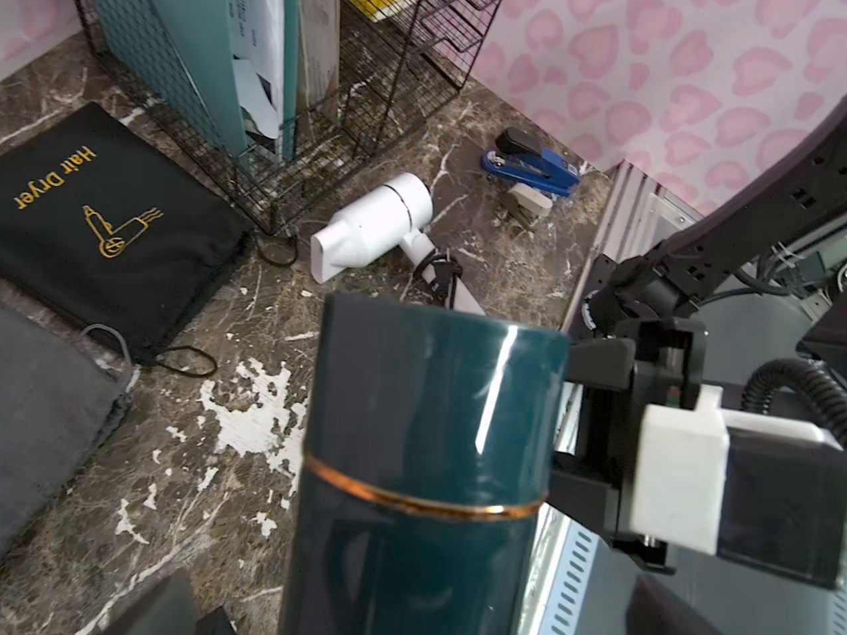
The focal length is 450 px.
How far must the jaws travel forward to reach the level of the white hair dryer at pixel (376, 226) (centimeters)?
Roughly 44 cm

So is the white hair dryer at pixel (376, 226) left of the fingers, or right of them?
Left

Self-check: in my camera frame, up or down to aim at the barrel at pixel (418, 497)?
Up

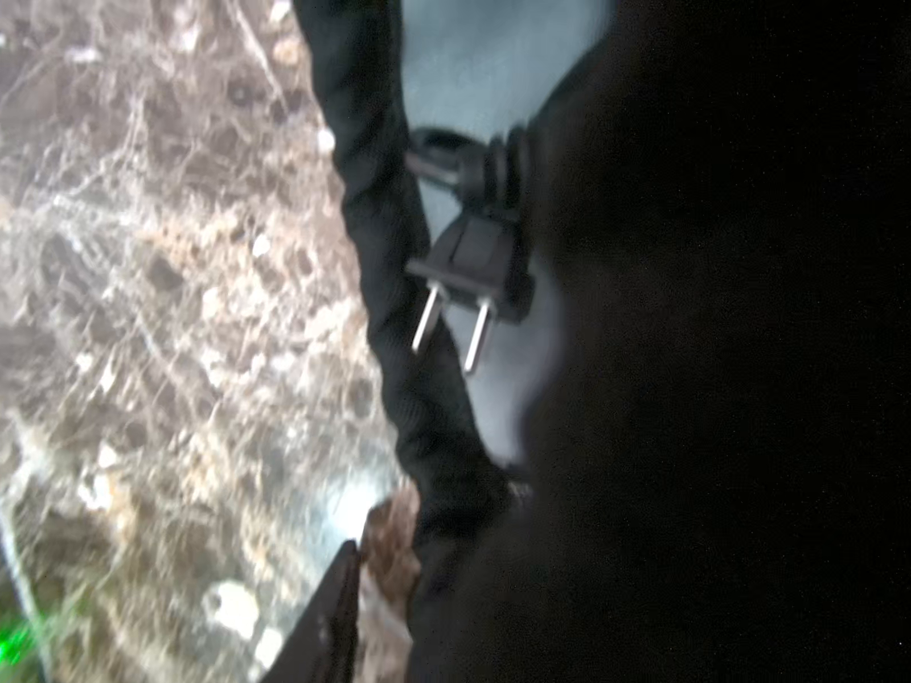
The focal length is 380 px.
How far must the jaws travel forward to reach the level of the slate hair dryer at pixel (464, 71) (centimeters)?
Roughly 7 cm

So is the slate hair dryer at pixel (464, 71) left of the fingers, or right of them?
Right

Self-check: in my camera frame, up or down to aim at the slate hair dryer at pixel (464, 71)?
Up

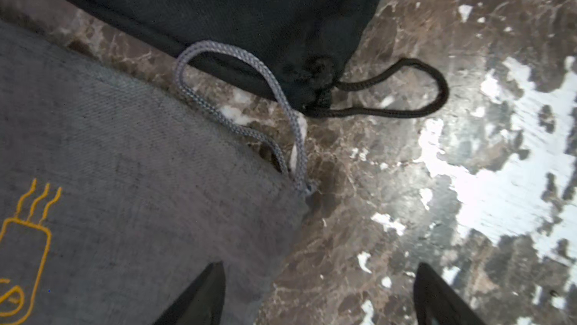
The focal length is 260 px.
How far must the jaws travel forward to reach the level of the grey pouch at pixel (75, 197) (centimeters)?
Roughly 3 cm

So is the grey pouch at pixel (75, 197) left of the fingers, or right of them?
Left

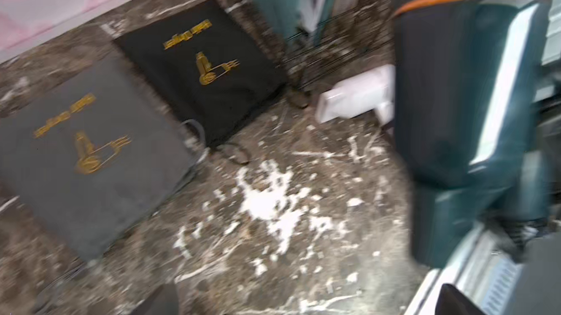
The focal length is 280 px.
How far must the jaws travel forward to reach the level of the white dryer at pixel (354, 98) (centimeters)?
Roughly 40 cm

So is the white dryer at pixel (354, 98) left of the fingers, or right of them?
Right

